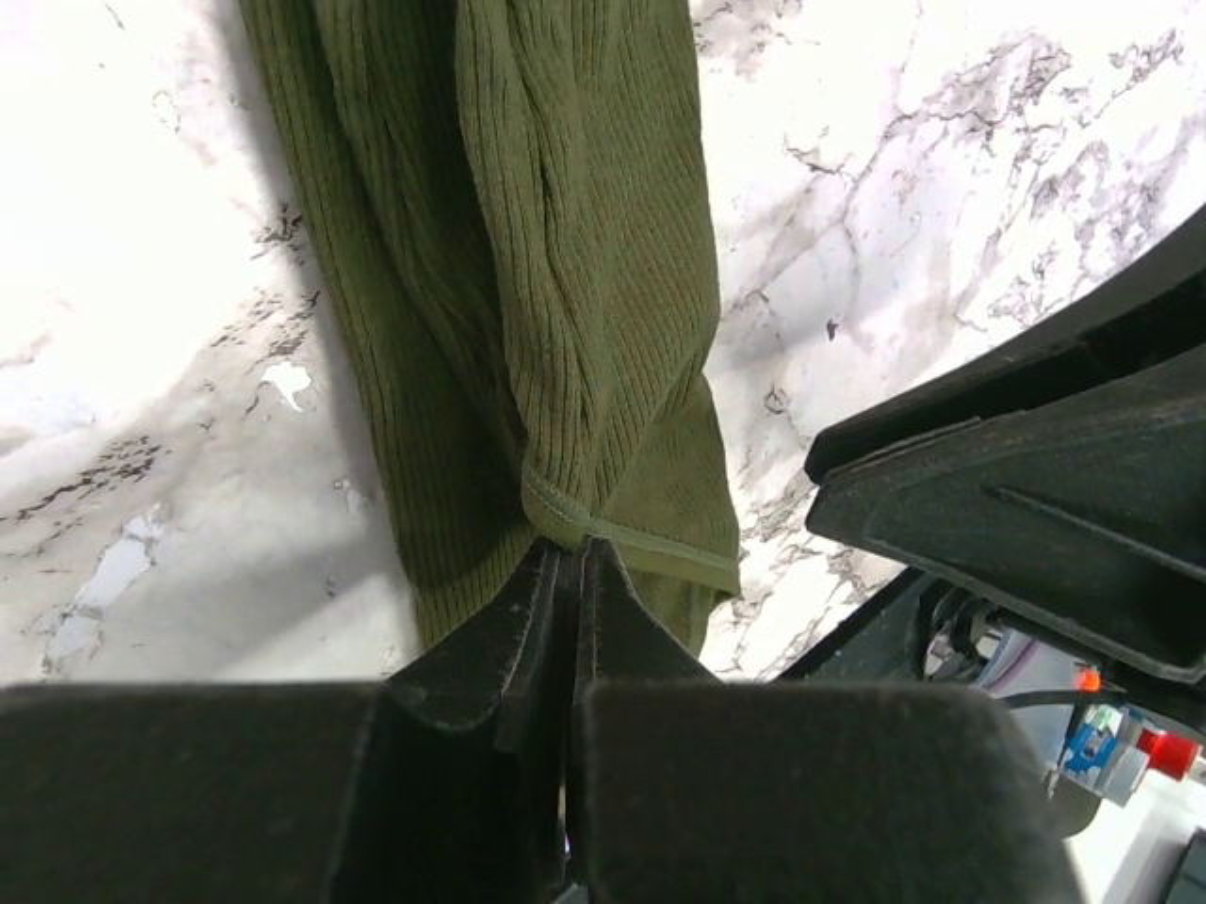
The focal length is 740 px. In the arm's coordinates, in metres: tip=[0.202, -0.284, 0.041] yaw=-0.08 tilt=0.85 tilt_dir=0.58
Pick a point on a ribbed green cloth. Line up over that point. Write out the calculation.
Ribbed green cloth: pixel (496, 155)
Spot straight below the gripper: (517, 520)
Error right in the picture ≈ -0.010 m
Error up in the picture ≈ 0.074 m
Picture right, in the arm's axes = (cos(yaw), sin(yaw)) = (cos(-0.08), sin(-0.08)) = (0.997, -0.080)
Picture up, in the arm's axes = (-sin(yaw), cos(yaw)) = (0.080, 0.997)
Move = error right · picture right + error up · picture up = -0.010 · (0.997, -0.080) + 0.074 · (0.080, 0.997) = (-0.004, 0.075) m
New position = tip + move = (0.202, -0.284) + (-0.004, 0.075) = (0.198, -0.209) m
Length of the move = √((-0.004)² + 0.075²) = 0.075 m
Lined up to begin with (within 0.02 m)? 0.075 ≥ 0.02, so no
